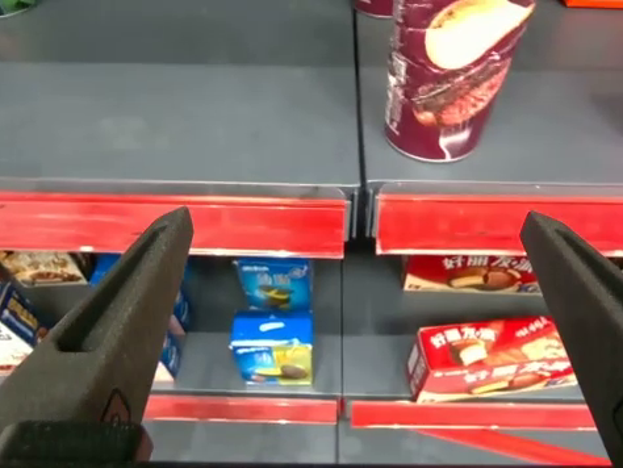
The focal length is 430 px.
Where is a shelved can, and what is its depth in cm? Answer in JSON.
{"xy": [455, 34], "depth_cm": 22.9}
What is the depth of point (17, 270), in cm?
60.2
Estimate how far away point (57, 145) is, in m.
0.301
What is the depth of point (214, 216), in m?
0.291
